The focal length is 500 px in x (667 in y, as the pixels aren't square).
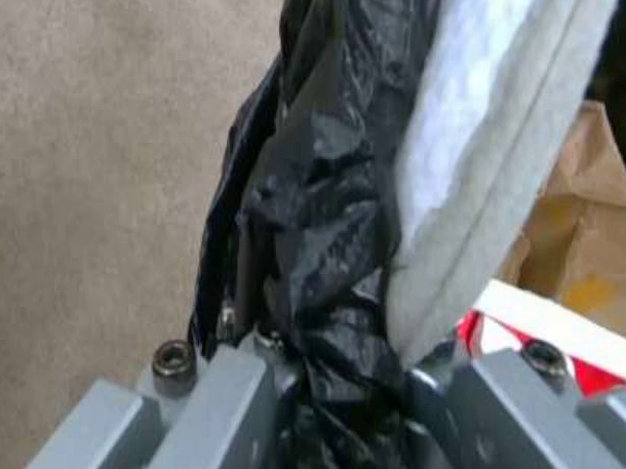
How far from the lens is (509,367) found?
8.8 centimetres

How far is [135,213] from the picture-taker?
592 mm

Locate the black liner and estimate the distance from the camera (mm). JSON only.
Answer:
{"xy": [317, 257], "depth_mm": 97}

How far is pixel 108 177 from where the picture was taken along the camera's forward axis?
23.04 inches

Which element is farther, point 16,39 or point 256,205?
point 16,39

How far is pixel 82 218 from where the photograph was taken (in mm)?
554

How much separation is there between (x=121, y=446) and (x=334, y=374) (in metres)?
0.040

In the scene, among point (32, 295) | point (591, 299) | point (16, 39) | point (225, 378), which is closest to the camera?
point (225, 378)

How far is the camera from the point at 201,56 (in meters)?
0.727

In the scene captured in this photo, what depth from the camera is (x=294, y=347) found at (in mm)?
99

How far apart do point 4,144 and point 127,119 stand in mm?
146

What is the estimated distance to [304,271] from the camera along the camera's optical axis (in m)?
0.097

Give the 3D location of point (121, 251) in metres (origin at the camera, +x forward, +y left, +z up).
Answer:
(0.569, 0.223, -0.015)

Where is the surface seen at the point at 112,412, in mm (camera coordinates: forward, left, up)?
(81, 33, -22)

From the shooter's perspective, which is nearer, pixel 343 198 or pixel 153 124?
pixel 343 198

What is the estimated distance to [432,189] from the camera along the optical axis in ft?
0.318

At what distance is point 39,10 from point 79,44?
0.058 m

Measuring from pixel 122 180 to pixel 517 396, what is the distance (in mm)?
580
